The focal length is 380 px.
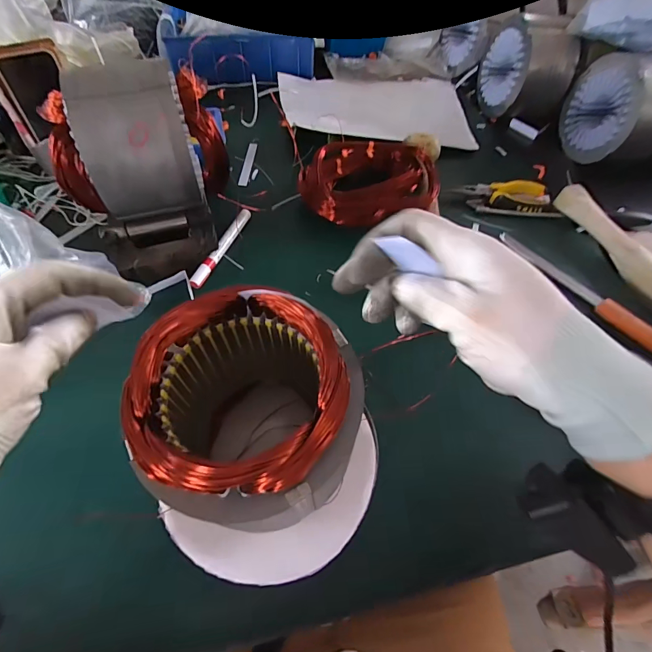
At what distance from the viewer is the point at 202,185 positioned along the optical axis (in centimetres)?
44.2

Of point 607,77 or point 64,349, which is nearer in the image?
point 64,349

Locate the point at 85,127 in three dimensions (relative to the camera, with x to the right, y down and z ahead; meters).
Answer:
(-0.231, -0.191, 0.358)

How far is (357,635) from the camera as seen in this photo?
0.484 meters

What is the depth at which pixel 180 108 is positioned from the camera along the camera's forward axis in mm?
386

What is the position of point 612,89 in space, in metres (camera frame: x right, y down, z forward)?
(0.445, -0.368, 0.594)

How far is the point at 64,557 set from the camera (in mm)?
435

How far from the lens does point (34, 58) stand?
1.672 ft

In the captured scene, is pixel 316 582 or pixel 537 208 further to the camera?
pixel 537 208

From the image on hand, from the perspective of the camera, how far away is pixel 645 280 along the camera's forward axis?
49.5cm

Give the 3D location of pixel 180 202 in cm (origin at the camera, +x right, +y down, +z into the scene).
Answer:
(-17.3, -14.7, 44.5)

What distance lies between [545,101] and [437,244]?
0.704m

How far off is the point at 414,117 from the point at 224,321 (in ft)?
2.074

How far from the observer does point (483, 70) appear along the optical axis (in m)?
0.734

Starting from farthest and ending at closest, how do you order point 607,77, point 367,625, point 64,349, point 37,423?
1. point 607,77
2. point 367,625
3. point 37,423
4. point 64,349

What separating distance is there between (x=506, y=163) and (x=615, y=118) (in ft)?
0.518

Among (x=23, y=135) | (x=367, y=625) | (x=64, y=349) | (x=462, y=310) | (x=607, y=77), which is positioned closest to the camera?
(x=462, y=310)

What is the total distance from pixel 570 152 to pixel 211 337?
735 mm

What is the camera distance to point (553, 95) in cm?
68.2

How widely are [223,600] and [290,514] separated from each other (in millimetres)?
330

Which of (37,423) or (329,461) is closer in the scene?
(329,461)

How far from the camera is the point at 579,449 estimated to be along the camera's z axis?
8.24 inches

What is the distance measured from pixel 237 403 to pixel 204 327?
132 mm
